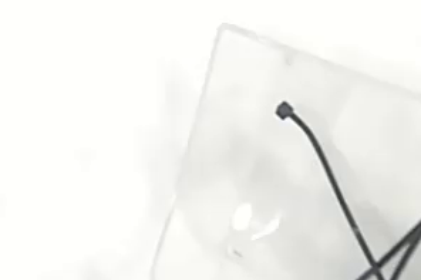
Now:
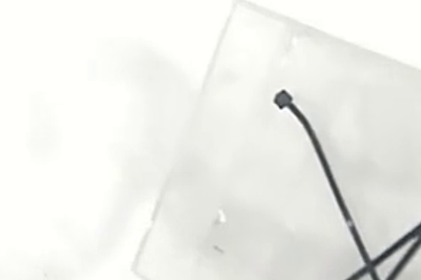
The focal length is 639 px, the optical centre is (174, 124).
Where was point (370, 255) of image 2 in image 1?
[375, 257]
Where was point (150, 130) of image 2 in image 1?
[166, 143]
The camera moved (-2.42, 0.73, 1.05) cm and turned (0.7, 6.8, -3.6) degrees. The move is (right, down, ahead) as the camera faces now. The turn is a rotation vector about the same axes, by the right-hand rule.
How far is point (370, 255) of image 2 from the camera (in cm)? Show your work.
Match in image 1: (375, 257)
Lens distortion: small
Without the rotation = (375, 257) rotated by (-0.7, -6.8, 3.6) degrees = (286, 271)
Parallax in x = 286 − 370 = -84 px
Pixels from centre = 286 − 174 = 112 px
Depth = (focal length × move right − pixels from centre × move ahead) ÷ parallax = (639 × (-2.42) − 112 × 1.05) ÷ (-84) = (-1546.38 − 117.6) ÷ (-84) = -1663.98 ÷ (-84) = 19.8 cm
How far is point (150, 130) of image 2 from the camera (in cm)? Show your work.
Match in image 1: (166, 143)
Lens distortion: small
Without the rotation = (166, 143) rotated by (-0.7, -6.8, 3.6) degrees = (88, 148)
Parallax in x = 88 − 150 = -62 px
Pixels from centre = 88 − 174 = -86 px
Depth = (focal length × move right − pixels from centre × move ahead) ÷ parallax = (639 × (-2.42) − (-86) × 1.05) ÷ (-62) = (-1546.38 − (-90.3)) ÷ (-62) = -1456.08 ÷ (-62) = 23.5 cm
